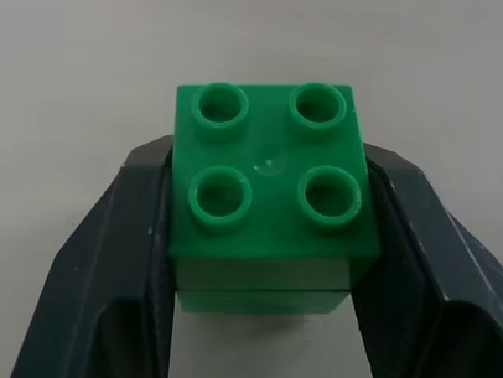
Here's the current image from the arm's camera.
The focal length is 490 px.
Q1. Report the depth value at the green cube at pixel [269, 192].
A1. The green cube at pixel [269, 192] sits about 7.5 cm away.

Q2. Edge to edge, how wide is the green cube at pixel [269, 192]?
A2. Best guess: 3.0 cm.

